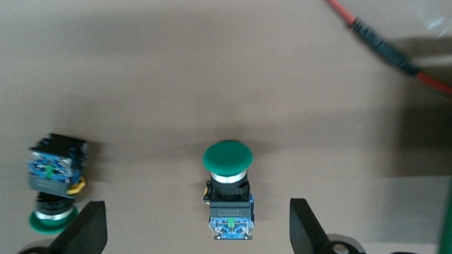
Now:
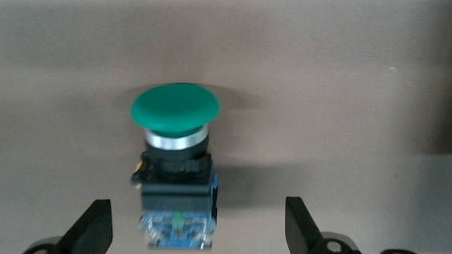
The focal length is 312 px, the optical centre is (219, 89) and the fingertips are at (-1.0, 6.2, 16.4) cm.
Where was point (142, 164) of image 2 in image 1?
[208, 189]
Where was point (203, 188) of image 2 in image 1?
[245, 203]
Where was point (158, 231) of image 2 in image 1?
[219, 228]
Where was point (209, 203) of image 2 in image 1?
[249, 212]
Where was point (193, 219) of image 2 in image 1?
[240, 221]
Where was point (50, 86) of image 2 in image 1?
[150, 144]
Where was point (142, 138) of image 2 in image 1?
[208, 175]
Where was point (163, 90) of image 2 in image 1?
[219, 148]
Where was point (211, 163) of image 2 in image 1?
[249, 188]
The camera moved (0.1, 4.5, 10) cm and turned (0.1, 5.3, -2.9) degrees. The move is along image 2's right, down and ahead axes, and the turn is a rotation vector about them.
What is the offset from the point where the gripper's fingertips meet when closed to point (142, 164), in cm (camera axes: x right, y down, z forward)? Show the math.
Match in image 1: (208, 189)
Lens distortion: small
Without the rotation = (208, 189) rotated by (-0.1, -5.3, 2.9) degrees = (174, 189)
Disparity in x = 174 - 142 = 32 px
Pixels from centre = 174 - 219 = -45 px
Depth = (focal length * move right - pixels from centre * move ahead) / disparity = (312 * 0.1 - (-45) * 10) / 32 = (31.2 - (-450)) / 32 = 481.2 / 32 = 15.0 cm
Right of the camera = (x - centre x) * depth / focal length = (142 - 219) * 15.0 / 312 = -3.7 cm
Down from the camera = (y - centre y) * depth / focal length = (164 - 89) * 15.0 / 312 = 3.6 cm
From the fingertips = (right, down, depth) - fingertips = (-3.7, 3.6, 15.0) - (-1.0, 6.2, 16.4) = (-2.7, -2.6, -1.4) cm
Would the fingertips close on that exact spot? no
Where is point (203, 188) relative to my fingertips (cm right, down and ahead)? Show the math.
Match in image 1: (245, 203)
Lens distortion: small, but the parallax is too slight for a reliable depth
Depth by eye: about 14.2 cm
Right of the camera = (x - centre x) * depth / focal length = (203 - 219) * 14.2 / 312 = -0.7 cm
Down from the camera = (y - centre y) * depth / focal length = (188 - 89) * 14.2 / 312 = 4.5 cm
From the fingertips = (right, down, depth) - fingertips = (-0.7, 4.5, 14.2) - (-1.0, 6.2, 16.4) = (0.3, -1.7, -2.2) cm
Would the fingertips close on that exact spot? no
